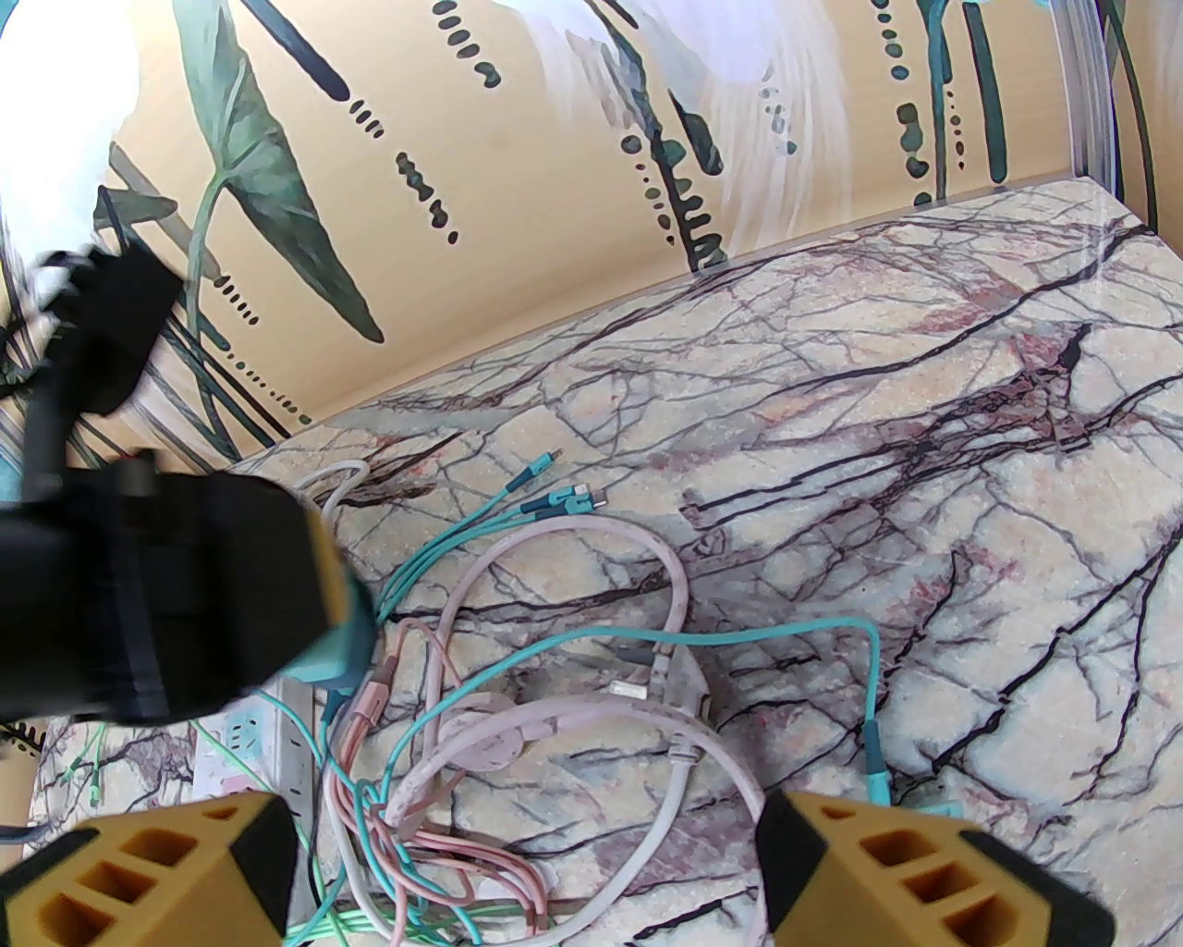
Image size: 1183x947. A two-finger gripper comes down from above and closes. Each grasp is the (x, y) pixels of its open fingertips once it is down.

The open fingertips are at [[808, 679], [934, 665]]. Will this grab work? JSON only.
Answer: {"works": false, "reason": "misses"}

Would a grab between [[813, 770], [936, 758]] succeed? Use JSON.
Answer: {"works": true}

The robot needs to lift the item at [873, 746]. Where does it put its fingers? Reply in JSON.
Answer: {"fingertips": [[835, 769], [910, 754]]}

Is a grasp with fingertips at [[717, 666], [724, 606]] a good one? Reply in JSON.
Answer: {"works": false, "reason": "misses"}

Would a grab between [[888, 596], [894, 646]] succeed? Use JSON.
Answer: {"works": false, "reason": "misses"}

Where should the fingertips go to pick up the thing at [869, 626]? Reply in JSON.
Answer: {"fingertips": [[811, 664], [813, 602]]}

